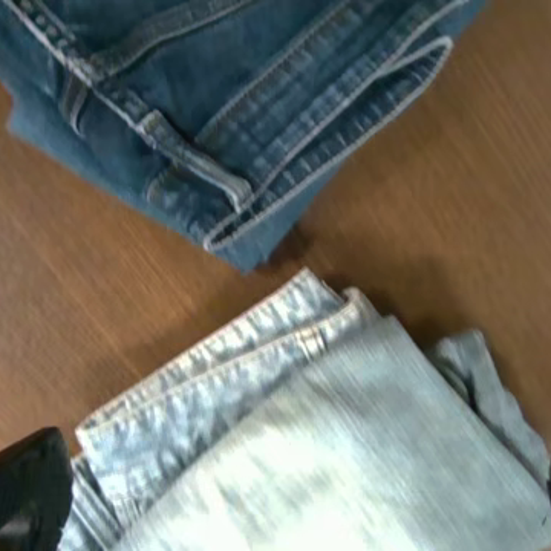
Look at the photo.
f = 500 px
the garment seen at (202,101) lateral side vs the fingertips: left
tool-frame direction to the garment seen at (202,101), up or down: up
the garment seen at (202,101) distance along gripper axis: 7.0 inches
